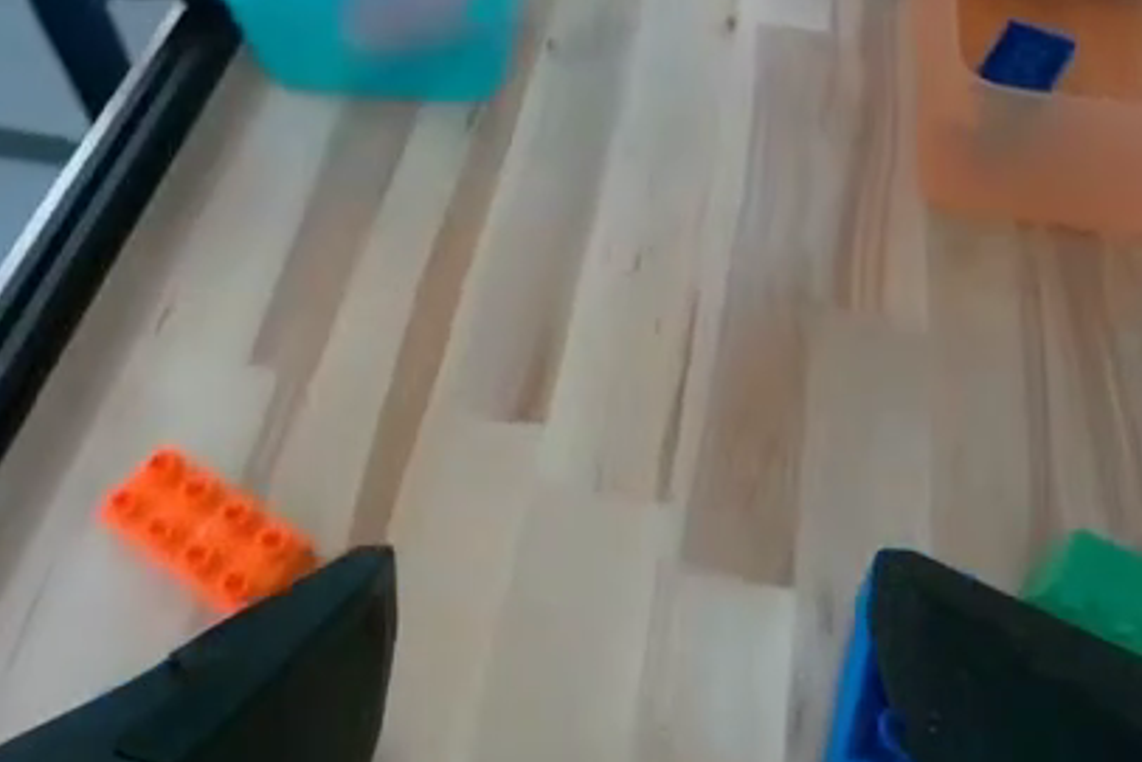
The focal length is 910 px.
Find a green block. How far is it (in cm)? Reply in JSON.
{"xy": [1134, 600], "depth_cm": 26.0}
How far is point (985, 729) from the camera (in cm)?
8.3
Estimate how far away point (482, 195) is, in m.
0.38
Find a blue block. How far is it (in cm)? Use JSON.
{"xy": [1028, 57], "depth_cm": 39.5}
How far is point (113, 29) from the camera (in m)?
0.44
